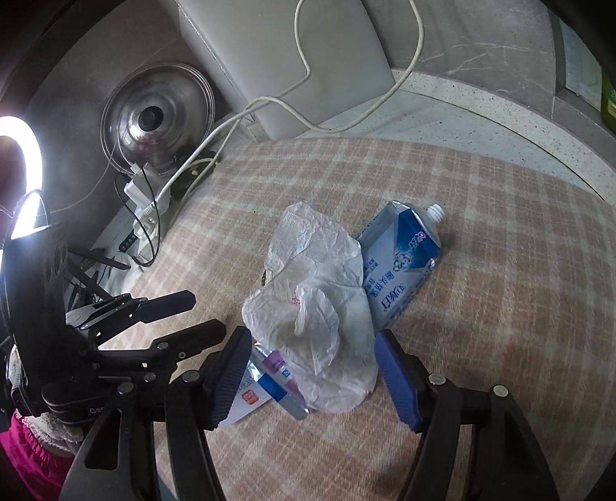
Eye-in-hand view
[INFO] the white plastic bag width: 3.0 inches
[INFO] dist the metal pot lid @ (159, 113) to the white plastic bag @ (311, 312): 21.7 inches
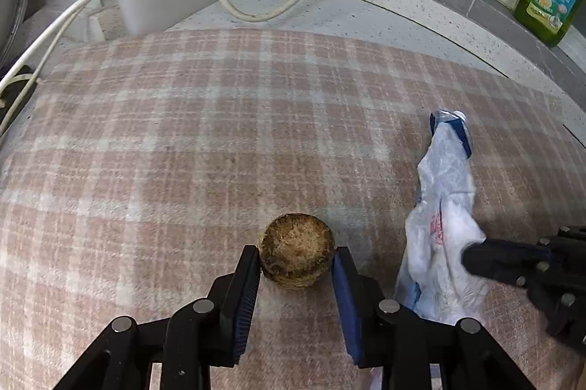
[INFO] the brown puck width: 1.2 inches
